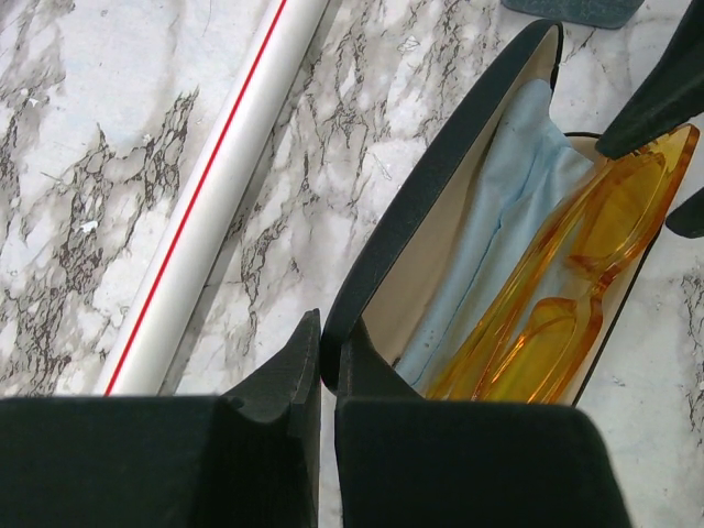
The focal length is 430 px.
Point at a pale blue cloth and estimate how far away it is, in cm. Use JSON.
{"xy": [531, 169], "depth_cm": 18.4}
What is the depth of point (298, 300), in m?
0.20
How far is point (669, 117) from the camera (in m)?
0.11
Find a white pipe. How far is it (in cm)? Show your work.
Pixel: (138, 362)
Edge pixels: (186, 186), (235, 208)
Span in the image = √((235 - 186)² + (208 - 186)²) = 54 px
Actual span ≈ 2.3 cm
Depth = focal length × actual span / span in the image = 430 × 2.3 / 54 = 18.3 cm
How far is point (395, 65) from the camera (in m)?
0.23
